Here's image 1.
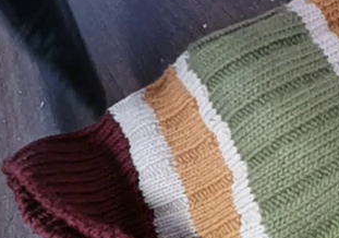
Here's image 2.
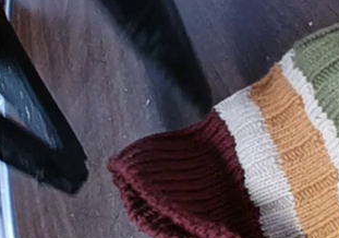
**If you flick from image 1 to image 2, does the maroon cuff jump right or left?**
Right

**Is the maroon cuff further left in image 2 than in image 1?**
No

